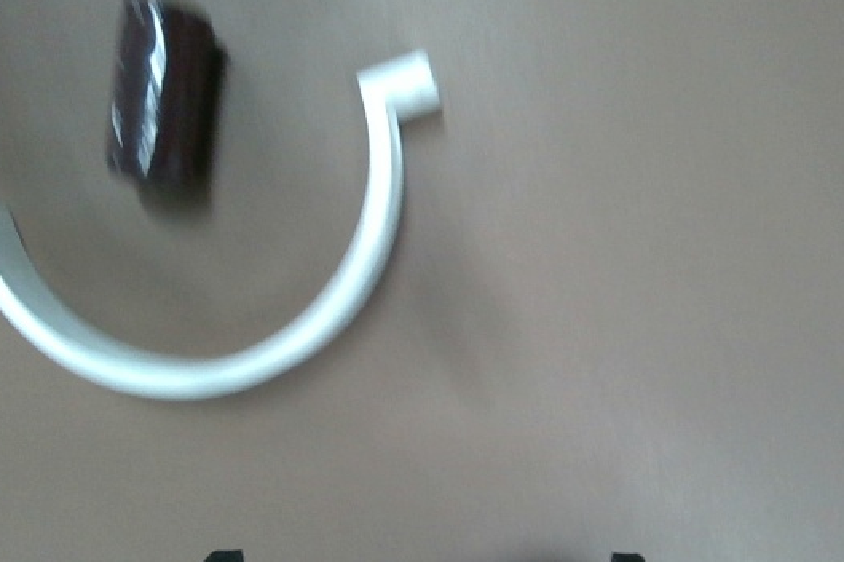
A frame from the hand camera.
Prompt: Set the gripper width for the electrolytic capacitor at (163, 93): how wide is it? Use a full sentence.
Response: The electrolytic capacitor at (163, 93) measures 3.6 cm across.

Prompt: Okay, and how long is the electrolytic capacitor at (163, 93)? Use a full sentence.
Response: At its longest, the electrolytic capacitor at (163, 93) measures roughly 7.2 cm.

